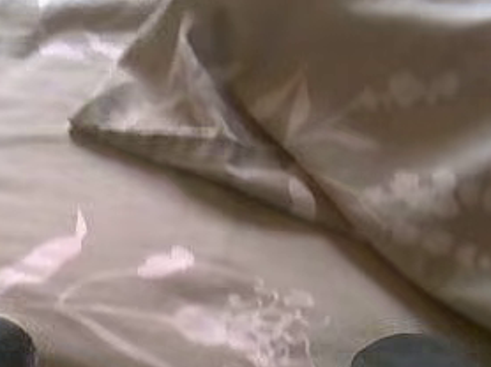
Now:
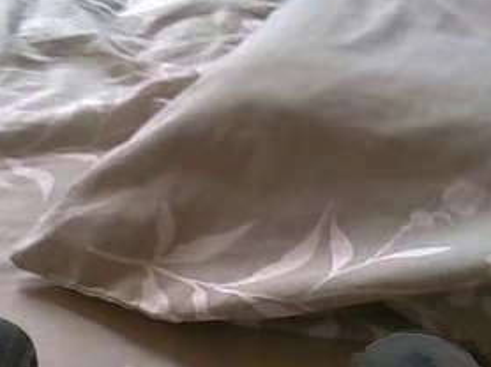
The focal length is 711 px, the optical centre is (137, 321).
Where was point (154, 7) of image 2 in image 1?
out of view
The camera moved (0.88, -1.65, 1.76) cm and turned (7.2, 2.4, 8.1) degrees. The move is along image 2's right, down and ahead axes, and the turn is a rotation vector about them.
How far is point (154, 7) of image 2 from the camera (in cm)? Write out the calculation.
Same point in image 1: out of view, so can't triangulate
Depth by eye ≈ 57.9 cm
